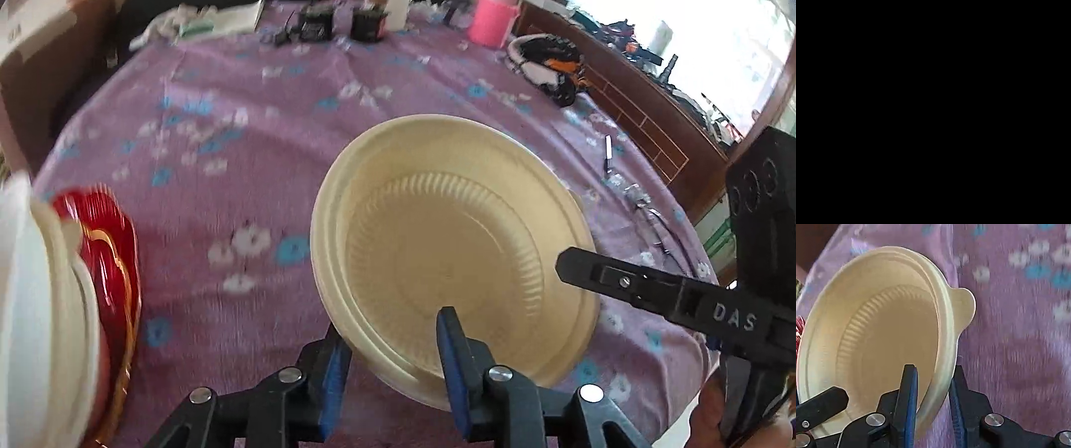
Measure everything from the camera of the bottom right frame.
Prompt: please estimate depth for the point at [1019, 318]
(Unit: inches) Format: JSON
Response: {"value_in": 7.4}

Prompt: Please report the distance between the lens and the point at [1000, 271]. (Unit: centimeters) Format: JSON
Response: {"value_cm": 22.2}

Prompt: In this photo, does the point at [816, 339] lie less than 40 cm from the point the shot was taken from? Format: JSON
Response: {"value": true}

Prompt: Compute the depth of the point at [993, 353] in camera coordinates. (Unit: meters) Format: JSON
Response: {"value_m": 0.187}

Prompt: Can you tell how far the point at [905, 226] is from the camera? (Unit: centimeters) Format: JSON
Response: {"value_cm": 38.6}

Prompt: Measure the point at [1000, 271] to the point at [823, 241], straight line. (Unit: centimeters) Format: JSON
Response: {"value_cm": 159.9}

